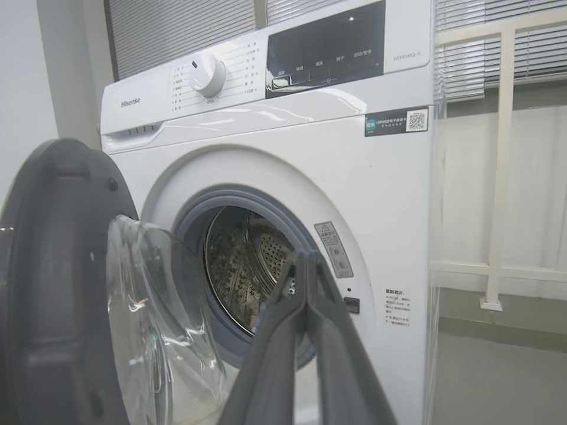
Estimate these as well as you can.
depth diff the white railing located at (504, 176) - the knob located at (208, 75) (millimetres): 561
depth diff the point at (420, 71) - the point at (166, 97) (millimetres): -199
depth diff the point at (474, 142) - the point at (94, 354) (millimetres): 904
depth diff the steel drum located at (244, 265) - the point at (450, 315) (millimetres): -173
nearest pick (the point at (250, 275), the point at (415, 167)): point at (415, 167)
